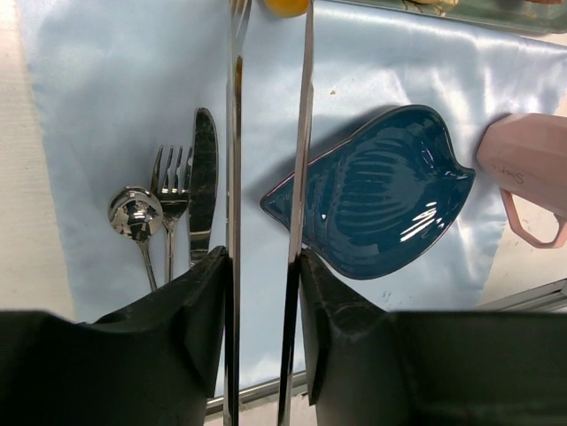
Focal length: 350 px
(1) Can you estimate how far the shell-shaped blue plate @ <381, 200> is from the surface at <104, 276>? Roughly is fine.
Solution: 231 millimetres
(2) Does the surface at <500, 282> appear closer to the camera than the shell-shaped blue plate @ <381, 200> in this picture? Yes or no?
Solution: No
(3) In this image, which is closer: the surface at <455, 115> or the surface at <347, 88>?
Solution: The surface at <347, 88>
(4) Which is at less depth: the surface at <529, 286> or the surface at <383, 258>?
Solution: The surface at <383, 258>
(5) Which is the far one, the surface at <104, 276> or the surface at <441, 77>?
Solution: The surface at <441, 77>
